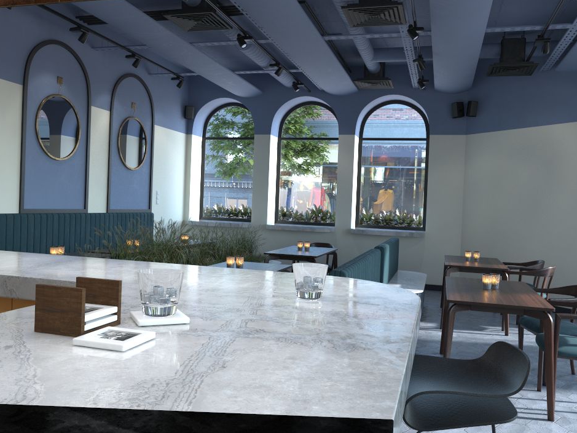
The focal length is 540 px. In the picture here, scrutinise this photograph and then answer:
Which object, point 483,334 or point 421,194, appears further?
point 421,194

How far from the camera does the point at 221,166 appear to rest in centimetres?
1102

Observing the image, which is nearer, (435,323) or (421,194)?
(435,323)

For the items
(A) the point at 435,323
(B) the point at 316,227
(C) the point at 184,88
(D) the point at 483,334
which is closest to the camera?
(D) the point at 483,334

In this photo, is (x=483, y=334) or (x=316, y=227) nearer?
(x=483, y=334)

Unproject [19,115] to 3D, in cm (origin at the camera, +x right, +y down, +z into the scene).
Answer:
(-320, -120, 644)

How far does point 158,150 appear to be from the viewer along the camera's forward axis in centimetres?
964

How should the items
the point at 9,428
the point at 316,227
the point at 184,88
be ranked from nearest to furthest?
the point at 9,428 < the point at 316,227 < the point at 184,88

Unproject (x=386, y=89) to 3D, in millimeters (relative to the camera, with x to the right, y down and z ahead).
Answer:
(1722, -2239, 9625)

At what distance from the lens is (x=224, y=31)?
7.01 metres

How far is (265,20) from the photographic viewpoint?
5975 millimetres

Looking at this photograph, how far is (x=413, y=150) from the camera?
9999mm

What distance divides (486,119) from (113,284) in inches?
342

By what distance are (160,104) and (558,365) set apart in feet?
24.3

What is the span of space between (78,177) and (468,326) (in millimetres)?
5499

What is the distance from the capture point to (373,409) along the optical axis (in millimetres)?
775

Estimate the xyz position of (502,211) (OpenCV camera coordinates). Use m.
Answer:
(3.36, -0.07, 8.58)

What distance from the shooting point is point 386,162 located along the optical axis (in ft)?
33.2

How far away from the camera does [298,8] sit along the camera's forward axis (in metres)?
5.73

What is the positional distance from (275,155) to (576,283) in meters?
5.60

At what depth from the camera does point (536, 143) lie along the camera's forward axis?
811 centimetres

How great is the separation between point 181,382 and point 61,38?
24.0 feet

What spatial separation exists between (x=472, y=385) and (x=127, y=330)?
114 centimetres
